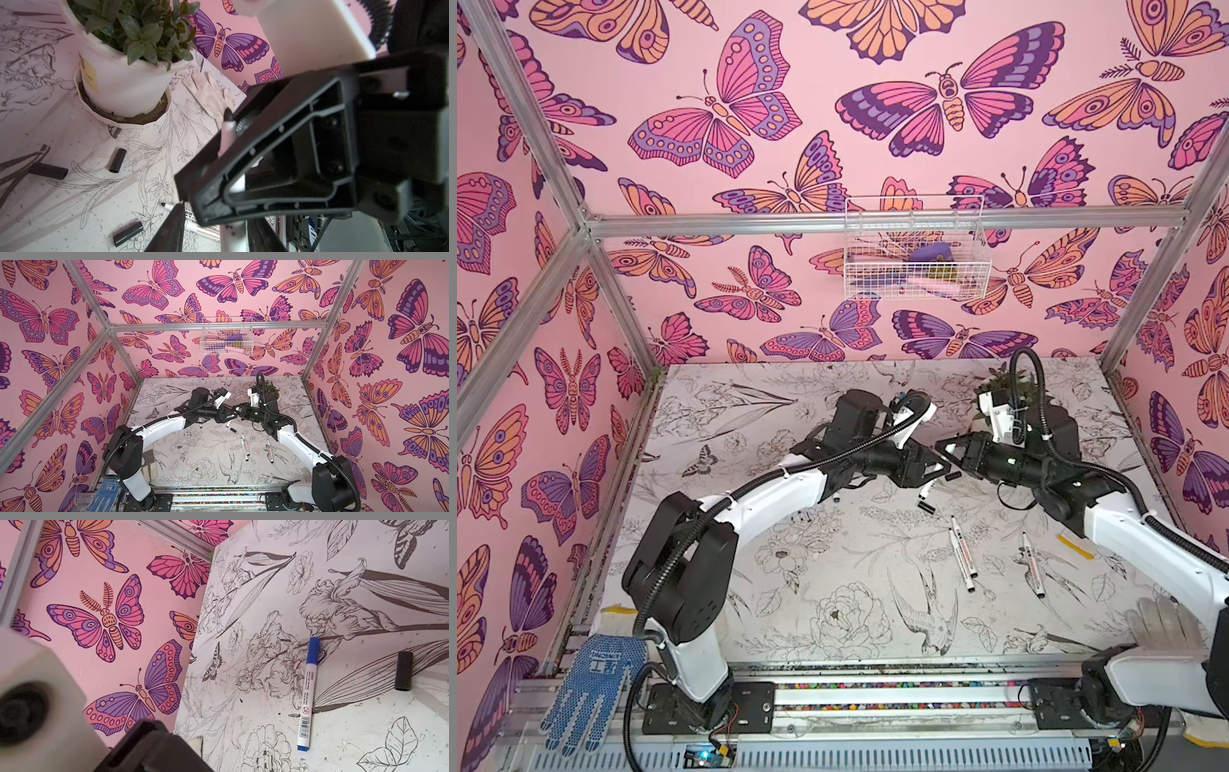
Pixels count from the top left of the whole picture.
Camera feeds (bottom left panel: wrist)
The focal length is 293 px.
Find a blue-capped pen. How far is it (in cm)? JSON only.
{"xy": [307, 693], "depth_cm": 37.1}
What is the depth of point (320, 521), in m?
0.444
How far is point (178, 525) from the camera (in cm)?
75.8
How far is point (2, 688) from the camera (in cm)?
7.7
